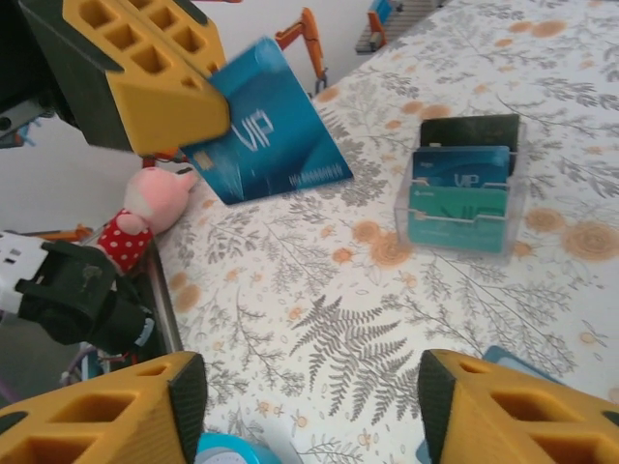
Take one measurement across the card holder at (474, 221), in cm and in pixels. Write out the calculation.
Physical size: about 11.1 cm
Edges: (400, 190), (521, 206)
Apparent size = sqrt((521 - 400)^2 + (206 - 190)^2) = 122 px
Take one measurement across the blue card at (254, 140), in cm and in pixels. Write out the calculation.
Physical size: about 5.1 cm
Edges: (215, 73), (285, 193)
Apparent size = sqrt((285 - 215)^2 + (193 - 73)^2) = 139 px
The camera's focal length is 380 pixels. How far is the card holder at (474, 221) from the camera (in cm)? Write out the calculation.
Distance from the camera = focal length * physical size / apparent size = 380 * 11.1 / 122 = 34.6 cm
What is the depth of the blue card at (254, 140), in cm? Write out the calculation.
Distance from the camera = focal length * physical size / apparent size = 380 * 5.1 / 139 = 13.9 cm
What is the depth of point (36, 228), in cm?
65.6
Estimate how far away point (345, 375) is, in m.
0.338
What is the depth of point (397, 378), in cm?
31.8
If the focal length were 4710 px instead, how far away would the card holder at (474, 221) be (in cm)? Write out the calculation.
Distance from the camera = focal length * physical size / apparent size = 4710 * 11.1 / 122 = 428.5 cm
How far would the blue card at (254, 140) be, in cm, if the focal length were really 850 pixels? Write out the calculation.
Distance from the camera = focal length * physical size / apparent size = 850 * 5.1 / 139 = 31.2 cm
